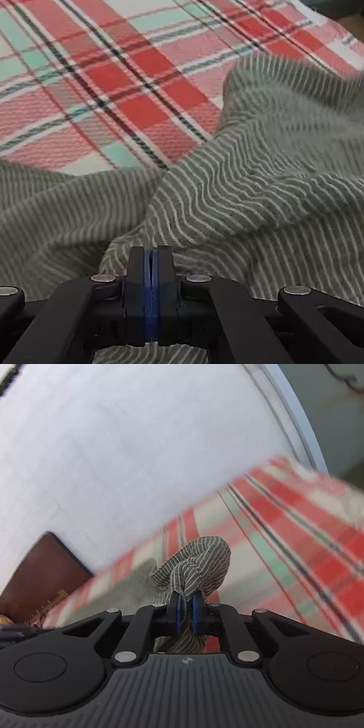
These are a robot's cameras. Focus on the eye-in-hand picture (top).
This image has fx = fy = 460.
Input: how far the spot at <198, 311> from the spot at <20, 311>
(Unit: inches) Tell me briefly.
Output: The 3D distance between the spot at <198, 311> and the spot at <20, 311> comes to 1.5 inches.
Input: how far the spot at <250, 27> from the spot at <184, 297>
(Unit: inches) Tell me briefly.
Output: The 3D distance between the spot at <250, 27> and the spot at <184, 297> comes to 17.9 inches.
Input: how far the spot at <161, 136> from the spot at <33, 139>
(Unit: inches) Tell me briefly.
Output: The 3D distance between the spot at <161, 136> and the spot at <33, 139> comes to 4.0 inches.
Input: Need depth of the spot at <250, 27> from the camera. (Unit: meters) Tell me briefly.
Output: The distance between the lens and the spot at <250, 27> is 0.502 meters.
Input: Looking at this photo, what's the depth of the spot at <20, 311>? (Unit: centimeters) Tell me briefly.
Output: Along the camera's viewing axis, the spot at <20, 311> is 8.8 centimeters out.
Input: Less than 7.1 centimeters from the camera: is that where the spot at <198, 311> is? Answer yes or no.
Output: No.
